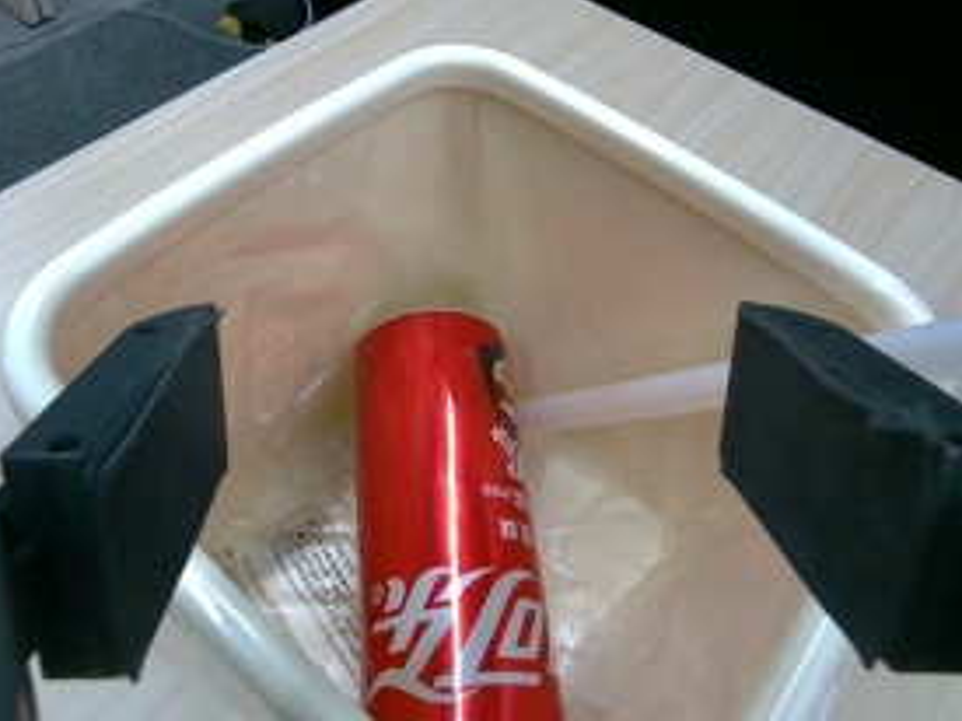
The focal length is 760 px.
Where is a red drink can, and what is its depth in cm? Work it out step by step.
Pixel: (449, 530)
Edge pixels: (357, 519), (529, 515)
Size in pixels = sqrt((529 - 357)^2 + (519 - 515)^2) = 172 px
Actual size: about 5.2 cm
Depth = focal length * actual size / size in pixels = 760 * 5.2 / 172 = 23.0 cm
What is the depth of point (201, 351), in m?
0.090
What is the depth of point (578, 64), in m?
0.476
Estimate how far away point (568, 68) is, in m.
0.472
